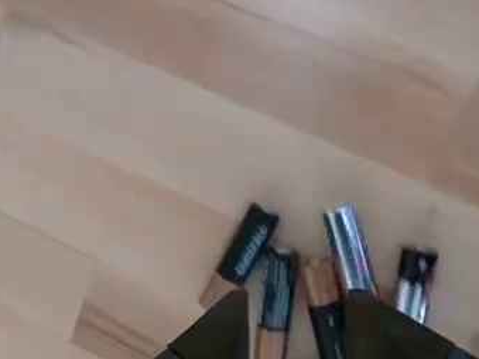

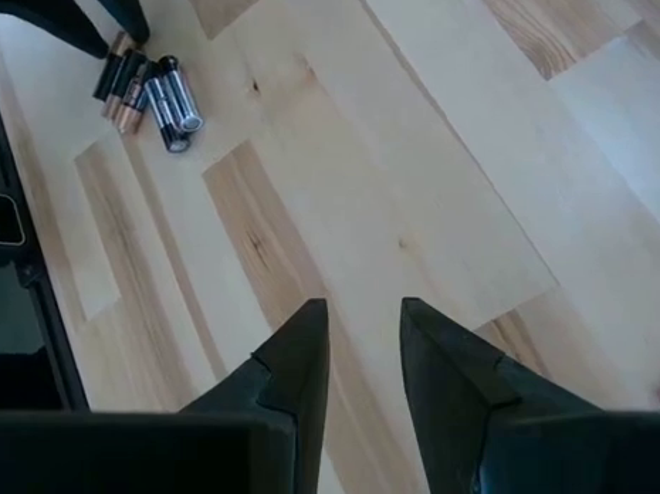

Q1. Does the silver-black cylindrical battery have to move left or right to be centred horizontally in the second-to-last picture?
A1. left

